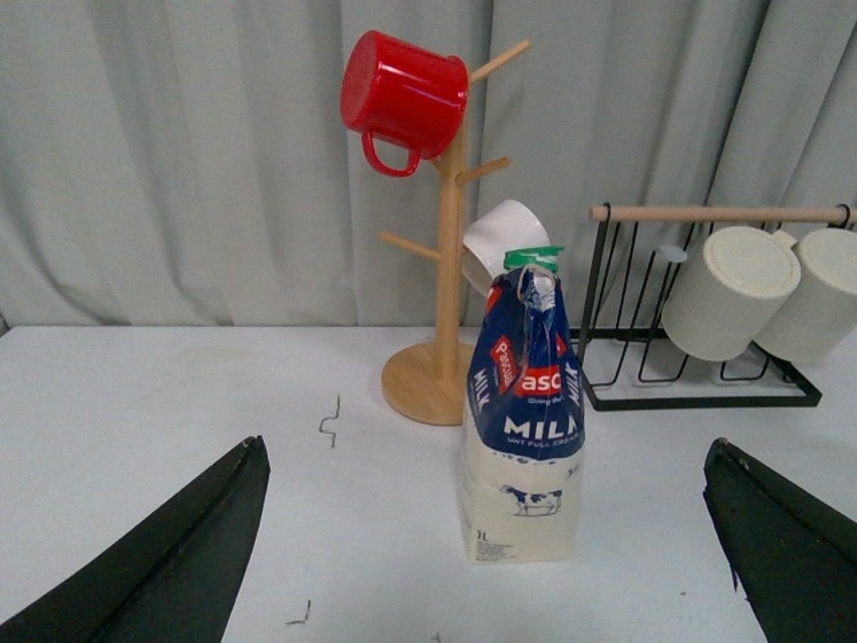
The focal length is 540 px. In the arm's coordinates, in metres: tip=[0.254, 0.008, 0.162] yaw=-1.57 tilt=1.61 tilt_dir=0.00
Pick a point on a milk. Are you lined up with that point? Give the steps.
Milk: pixel (525, 417)
Where the gripper would land if it went straight down: below the image
Offset right in the image ≈ 0.050 m
Offset up in the image ≈ 0.158 m
Image right, in the arm's axes = (cos(yaw), sin(yaw)) = (cos(-1.57), sin(-1.57)) = (0.001, -1.000)
Image up, in the arm's axes = (-sin(yaw), cos(yaw)) = (1.000, 0.001)
Move = offset right × image right + offset up × image up = 0.050 × (0.001, -1.000) + 0.158 × (1.000, 0.001) = (0.158, -0.050) m
Target = tip + move = (0.254, 0.008) + (0.158, -0.050) = (0.412, -0.042) m
Distance to move = √(0.158² + (-0.050)²) = 0.166 m
Lined up (within 0.02 m)? 0.166 ≥ 0.02, so no
